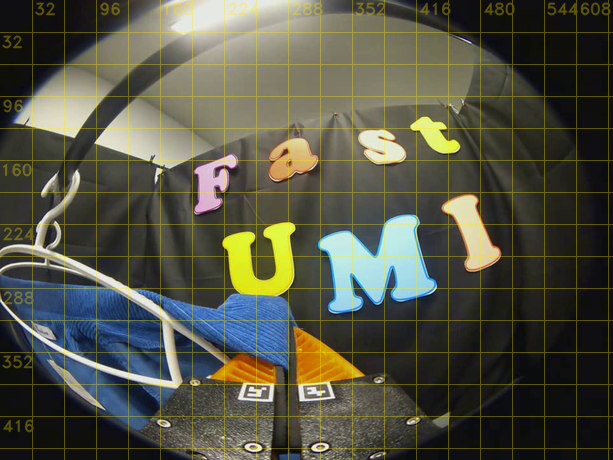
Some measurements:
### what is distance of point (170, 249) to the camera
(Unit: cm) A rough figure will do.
82

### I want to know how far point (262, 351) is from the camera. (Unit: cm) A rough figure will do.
9

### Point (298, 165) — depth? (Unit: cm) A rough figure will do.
82

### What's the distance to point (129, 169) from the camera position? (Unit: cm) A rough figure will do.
87

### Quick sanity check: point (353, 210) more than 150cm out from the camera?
no

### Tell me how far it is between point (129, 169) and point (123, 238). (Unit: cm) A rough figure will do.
52

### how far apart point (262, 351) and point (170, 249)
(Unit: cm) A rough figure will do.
96

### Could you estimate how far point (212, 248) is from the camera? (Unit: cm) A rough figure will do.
79

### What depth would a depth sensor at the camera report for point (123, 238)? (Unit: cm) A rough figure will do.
76

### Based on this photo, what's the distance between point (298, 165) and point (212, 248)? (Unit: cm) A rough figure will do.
54

